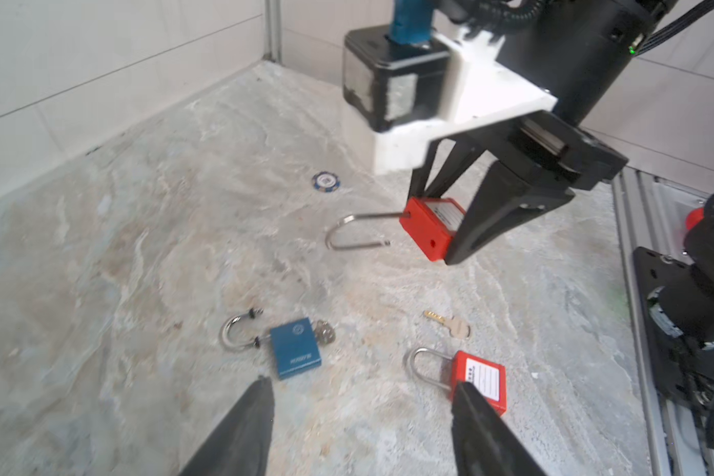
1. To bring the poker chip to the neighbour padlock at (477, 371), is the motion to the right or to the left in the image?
right
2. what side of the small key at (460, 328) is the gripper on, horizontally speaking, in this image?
left
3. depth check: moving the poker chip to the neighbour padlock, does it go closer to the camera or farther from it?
closer
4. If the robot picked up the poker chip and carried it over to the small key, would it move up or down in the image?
down
